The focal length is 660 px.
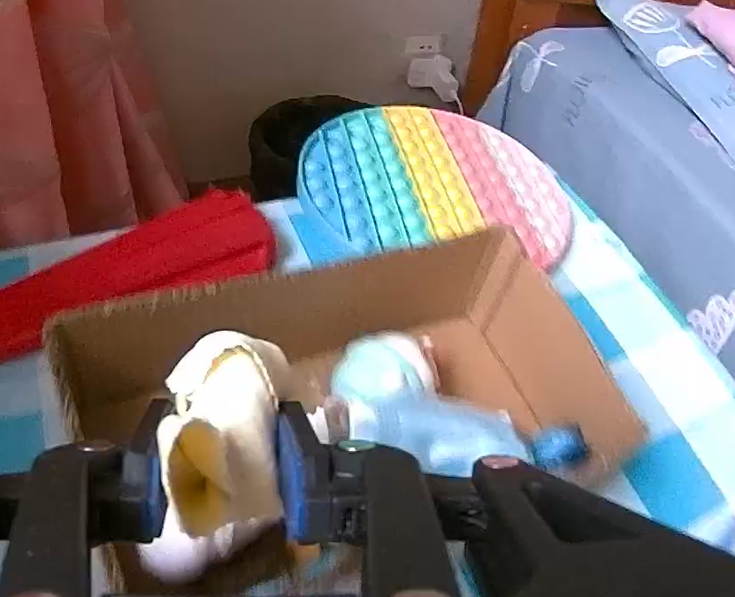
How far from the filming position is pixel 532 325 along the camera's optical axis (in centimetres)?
32.3

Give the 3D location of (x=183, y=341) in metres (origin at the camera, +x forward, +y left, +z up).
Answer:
(0.281, 0.080, -0.019)

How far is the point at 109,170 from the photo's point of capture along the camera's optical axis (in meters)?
0.555

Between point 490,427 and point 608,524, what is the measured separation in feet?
0.598

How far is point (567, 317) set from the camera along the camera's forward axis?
300mm

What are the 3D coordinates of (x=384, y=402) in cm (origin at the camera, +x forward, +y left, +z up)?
(26.0, -0.7, -4.1)

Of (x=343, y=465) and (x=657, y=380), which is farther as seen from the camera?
(x=657, y=380)

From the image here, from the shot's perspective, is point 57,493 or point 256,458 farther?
point 256,458

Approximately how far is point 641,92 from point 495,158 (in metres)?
0.571

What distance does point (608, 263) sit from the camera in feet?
1.444

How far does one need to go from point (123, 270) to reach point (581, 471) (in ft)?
0.821

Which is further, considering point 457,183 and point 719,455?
point 457,183

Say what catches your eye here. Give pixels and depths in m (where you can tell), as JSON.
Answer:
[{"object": "red folded fan", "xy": [59, 303]}, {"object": "cream-yellow soft cloth", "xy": [227, 409], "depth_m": 0.135}]

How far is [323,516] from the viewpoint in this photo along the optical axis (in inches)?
3.88

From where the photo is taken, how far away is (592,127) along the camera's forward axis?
2.923ft

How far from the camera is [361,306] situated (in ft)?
1.048

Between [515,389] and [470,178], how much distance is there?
6.89 inches

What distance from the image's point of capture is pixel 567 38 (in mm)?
991
